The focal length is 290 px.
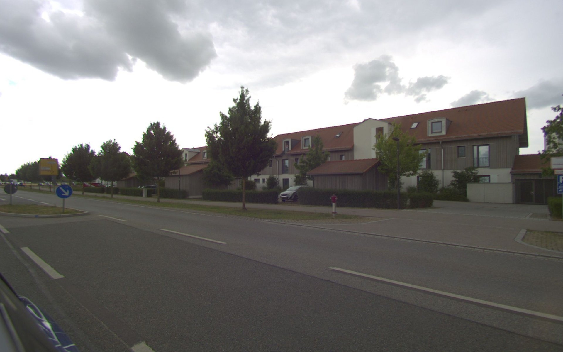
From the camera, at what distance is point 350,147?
36.7 metres

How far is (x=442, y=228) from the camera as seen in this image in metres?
10.4

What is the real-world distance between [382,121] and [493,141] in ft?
36.7

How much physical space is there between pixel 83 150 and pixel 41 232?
4106cm

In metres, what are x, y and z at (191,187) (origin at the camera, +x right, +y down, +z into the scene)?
(-10.42, 1.43, 35.66)

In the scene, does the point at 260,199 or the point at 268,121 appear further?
the point at 260,199

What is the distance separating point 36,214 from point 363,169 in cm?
1870

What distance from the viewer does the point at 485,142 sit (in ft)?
91.0

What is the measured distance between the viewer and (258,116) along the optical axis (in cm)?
1780

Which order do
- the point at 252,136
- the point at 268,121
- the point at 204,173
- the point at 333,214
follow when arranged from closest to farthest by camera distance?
the point at 333,214 < the point at 252,136 < the point at 268,121 < the point at 204,173

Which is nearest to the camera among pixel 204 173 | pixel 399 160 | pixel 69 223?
pixel 69 223

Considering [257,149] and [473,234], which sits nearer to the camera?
[473,234]

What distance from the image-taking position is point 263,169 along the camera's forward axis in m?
18.5

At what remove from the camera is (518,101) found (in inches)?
1175

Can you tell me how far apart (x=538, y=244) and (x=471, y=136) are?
24190mm

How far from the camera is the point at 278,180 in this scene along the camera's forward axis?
4570cm

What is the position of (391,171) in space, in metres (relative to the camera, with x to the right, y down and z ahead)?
(8.67, -0.28, 22.25)

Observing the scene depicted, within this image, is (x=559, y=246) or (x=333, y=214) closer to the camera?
(x=559, y=246)

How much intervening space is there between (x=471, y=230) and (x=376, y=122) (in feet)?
89.1

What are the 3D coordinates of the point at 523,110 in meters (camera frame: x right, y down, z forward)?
(23.75, -6.07, 28.17)

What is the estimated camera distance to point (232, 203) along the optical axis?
86.9 ft

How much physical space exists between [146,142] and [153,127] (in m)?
1.54

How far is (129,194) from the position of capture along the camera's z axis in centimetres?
4515
